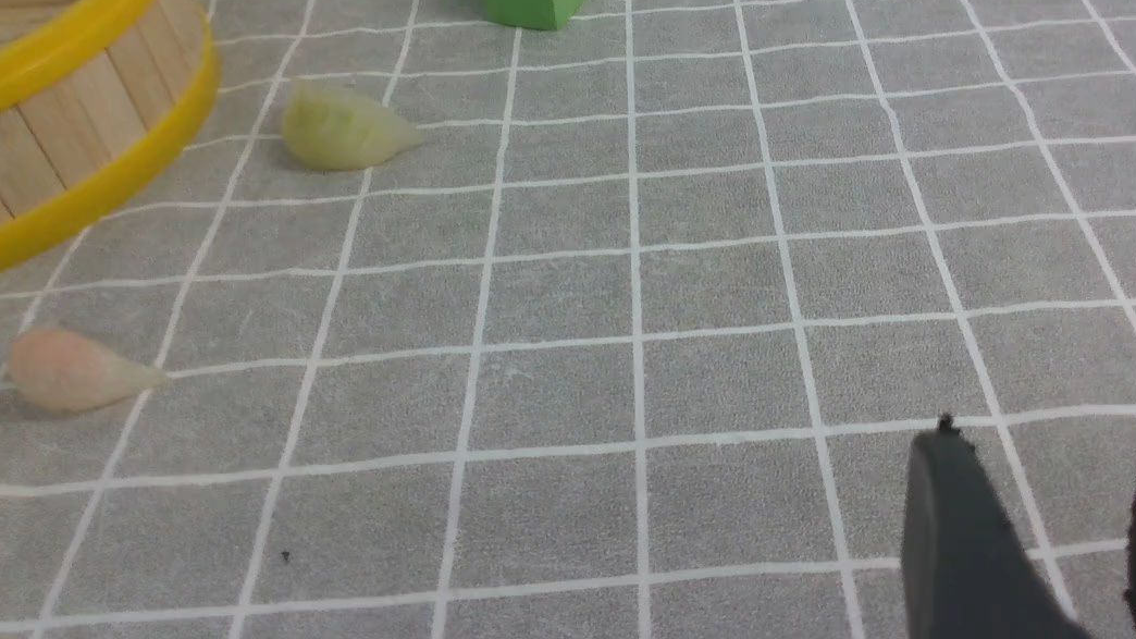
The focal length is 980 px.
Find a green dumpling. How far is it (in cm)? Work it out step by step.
Position in the image: (346, 128)
Endpoints: (281, 117), (417, 145)
Size in the image = √((417 - 281)² + (145 - 117)²) = 139 px
Real size ≈ 4.9 cm
Depth = focal length · real size / size in the image = 980 · 4.9 / 139 = 34.5 cm
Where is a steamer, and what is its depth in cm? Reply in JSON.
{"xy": [66, 112], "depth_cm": 33.2}
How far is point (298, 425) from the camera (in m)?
0.279
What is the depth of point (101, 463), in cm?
27.4
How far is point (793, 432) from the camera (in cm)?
26.5
